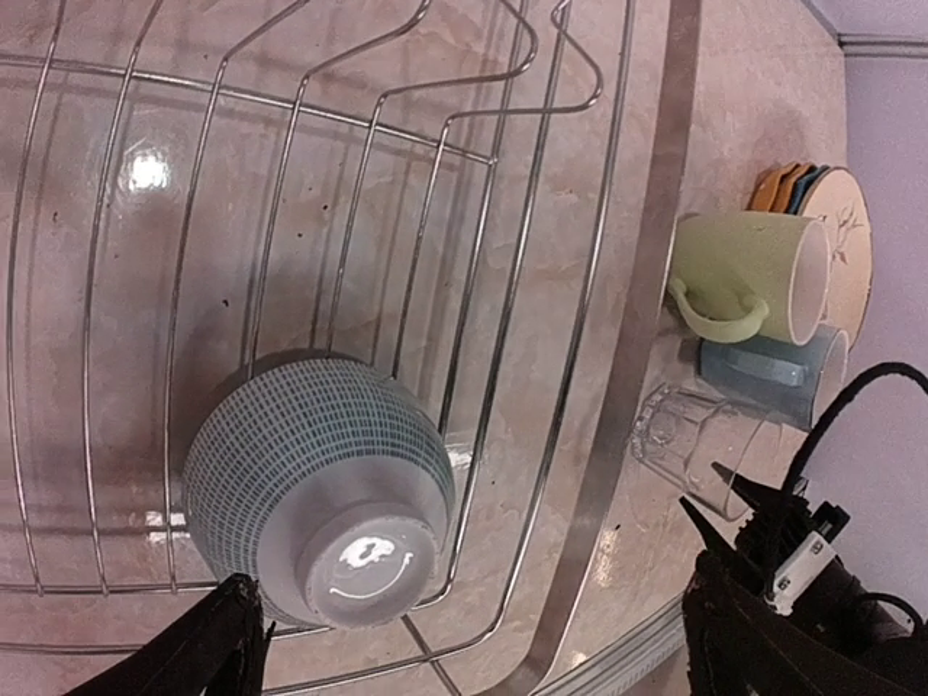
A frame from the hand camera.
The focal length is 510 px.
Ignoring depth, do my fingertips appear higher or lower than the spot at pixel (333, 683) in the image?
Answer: higher
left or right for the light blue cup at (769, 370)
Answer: right
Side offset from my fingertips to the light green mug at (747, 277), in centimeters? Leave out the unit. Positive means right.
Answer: 16.7
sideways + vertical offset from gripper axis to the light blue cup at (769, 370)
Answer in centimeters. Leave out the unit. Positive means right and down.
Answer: [21.0, 6.3]
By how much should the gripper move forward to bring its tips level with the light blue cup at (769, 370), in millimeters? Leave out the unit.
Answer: 210
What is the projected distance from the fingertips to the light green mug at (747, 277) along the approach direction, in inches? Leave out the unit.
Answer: 7.8
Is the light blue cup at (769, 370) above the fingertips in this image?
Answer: yes
